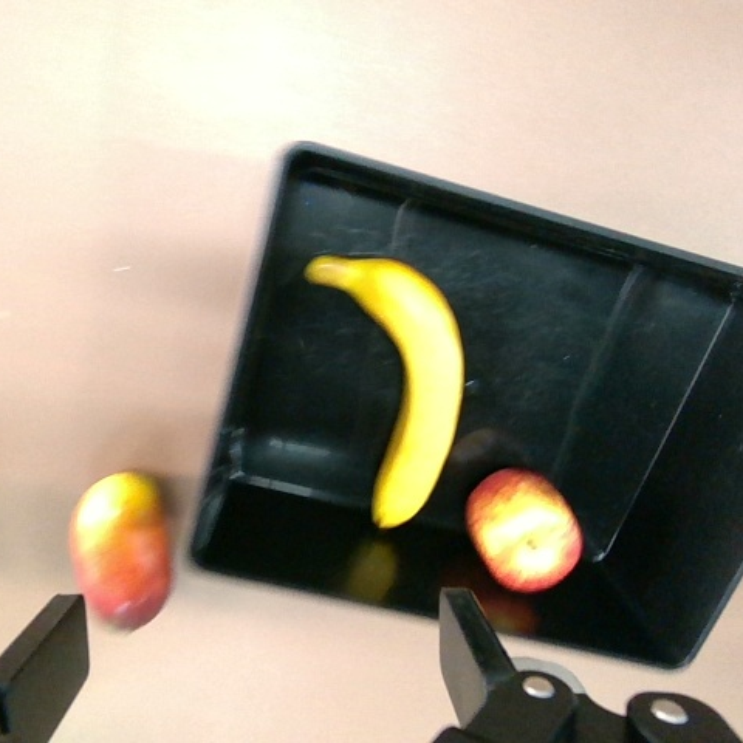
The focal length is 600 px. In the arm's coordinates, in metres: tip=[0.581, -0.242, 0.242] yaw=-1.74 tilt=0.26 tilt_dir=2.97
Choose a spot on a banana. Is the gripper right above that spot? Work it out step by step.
Banana: at (395, 294)
Going straight down, the gripper lands at: (288, 342)
Offset right in the image ≈ 0.067 m
Offset up in the image ≈ 0.038 m
Image right, in the arm's axes = (cos(yaw), sin(yaw)) = (cos(-1.74), sin(-1.74)) = (-0.168, -0.986)
Image up, in the arm's axes = (-sin(yaw), cos(yaw)) = (0.986, -0.168)
Move = offset right × image right + offset up × image up = 0.067 × (-0.168, -0.986) + 0.038 × (0.986, -0.168) = (0.026, -0.072) m
New position = tip + move = (0.581, -0.242) + (0.026, -0.072) = (0.607, -0.314) m
Distance to move = √(0.026² + (-0.072)²) = 0.077 m
Lined up (within 0.02 m)? 0.077 ≥ 0.02, so no
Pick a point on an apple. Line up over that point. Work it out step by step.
Apple: at (525, 533)
Going straight down, the gripper lands at: (288, 342)
Offset right in the image ≈ 0.150 m
Offset up in the image ≈ -0.110 m
Image right, in the arm's axes = (cos(yaw), sin(yaw)) = (cos(-1.74), sin(-1.74)) = (-0.168, -0.986)
Image up, in the arm's axes = (-sin(yaw), cos(yaw)) = (0.986, -0.168)
Move = offset right × image right + offset up × image up = 0.150 × (-0.168, -0.986) + (-0.110) × (0.986, -0.168) = (-0.134, -0.129) m
New position = tip + move = (0.581, -0.242) + (-0.134, -0.129) = (0.447, -0.371) m
Distance to move = √((-0.134)² + (-0.129)²) = 0.186 m
Lined up before moving (within 0.02 m)? 0.186 ≥ 0.02, so no
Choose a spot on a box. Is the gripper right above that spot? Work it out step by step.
Box: at (632, 362)
Going straight down, the gripper lands at: (288, 342)
Offset right in the image ≈ 0.235 m
Offset up in the image ≈ -0.019 m
Image right, in the arm's axes = (cos(yaw), sin(yaw)) = (cos(-1.74), sin(-1.74)) = (-0.168, -0.986)
Image up, in the arm's axes = (-sin(yaw), cos(yaw)) = (0.986, -0.168)
Move = offset right × image right + offset up × image up = 0.235 × (-0.168, -0.986) + (-0.019) × (0.986, -0.168) = (-0.058, -0.229) m
New position = tip + move = (0.581, -0.242) + (-0.058, -0.229) = (0.523, -0.471) m
Distance to move = √((-0.058)² + (-0.229)²) = 0.236 m
Lined up (within 0.02 m)? 0.236 ≥ 0.02, so no
